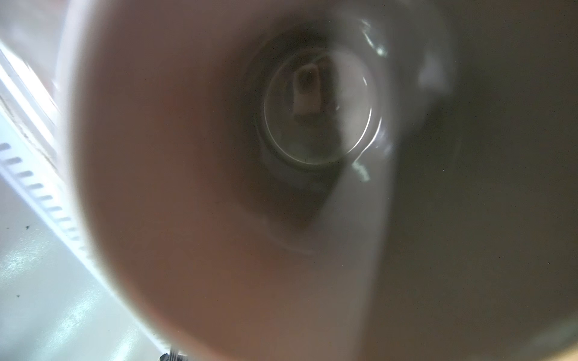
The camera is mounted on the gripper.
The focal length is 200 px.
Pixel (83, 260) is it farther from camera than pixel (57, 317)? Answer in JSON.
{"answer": false}
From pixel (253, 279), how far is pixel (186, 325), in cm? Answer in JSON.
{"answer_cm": 2.4}
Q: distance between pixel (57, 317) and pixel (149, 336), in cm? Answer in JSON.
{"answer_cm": 10.7}
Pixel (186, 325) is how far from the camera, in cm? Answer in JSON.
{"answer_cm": 4.4}
